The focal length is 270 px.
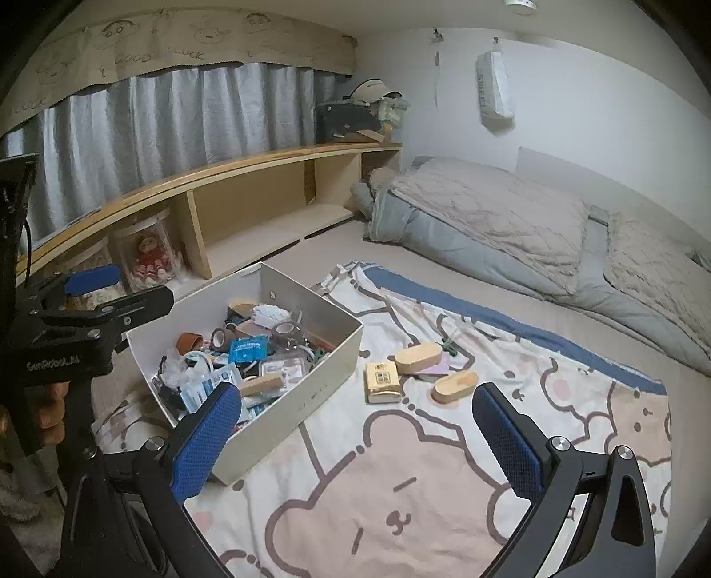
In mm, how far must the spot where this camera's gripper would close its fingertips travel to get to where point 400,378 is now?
360

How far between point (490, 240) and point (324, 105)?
95.0cm

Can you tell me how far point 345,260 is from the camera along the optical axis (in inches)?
32.05

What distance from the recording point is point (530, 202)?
0.77 metres

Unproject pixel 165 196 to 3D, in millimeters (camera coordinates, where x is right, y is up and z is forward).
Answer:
(-428, 245, 468)

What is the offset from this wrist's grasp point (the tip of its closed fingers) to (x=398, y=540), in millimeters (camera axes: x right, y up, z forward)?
(48, -246, 111)

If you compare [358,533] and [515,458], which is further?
[358,533]

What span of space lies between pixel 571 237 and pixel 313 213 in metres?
0.98

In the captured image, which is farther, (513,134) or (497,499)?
(513,134)

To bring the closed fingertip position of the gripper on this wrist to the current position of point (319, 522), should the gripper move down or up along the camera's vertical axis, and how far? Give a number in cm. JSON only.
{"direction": "down", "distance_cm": 22.9}

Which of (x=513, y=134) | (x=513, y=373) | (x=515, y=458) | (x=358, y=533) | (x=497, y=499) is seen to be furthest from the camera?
(x=513, y=134)

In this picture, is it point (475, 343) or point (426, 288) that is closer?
point (475, 343)

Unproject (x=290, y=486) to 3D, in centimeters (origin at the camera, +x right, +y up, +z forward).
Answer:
(-8.8, -23.7, 29.9)

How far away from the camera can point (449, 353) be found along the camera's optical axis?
1.687ft

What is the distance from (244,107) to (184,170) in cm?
32.8

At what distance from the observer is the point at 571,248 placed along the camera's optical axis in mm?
650

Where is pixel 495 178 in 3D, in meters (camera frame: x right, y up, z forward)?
(0.516, 0.479, 0.856)

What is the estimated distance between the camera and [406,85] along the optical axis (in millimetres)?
972

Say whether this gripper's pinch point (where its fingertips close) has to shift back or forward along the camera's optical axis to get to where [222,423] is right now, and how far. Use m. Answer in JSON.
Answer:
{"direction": "back", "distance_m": 0.041}

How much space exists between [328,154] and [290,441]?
85.5 cm

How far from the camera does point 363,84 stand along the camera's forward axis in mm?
913

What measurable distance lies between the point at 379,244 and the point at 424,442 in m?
0.69

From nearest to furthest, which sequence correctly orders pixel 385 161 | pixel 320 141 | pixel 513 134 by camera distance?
pixel 513 134 < pixel 320 141 < pixel 385 161

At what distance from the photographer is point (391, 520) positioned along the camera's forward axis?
0.27 m

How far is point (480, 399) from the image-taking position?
0.325 ft

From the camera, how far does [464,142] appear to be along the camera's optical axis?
991mm

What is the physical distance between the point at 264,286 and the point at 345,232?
1.647ft
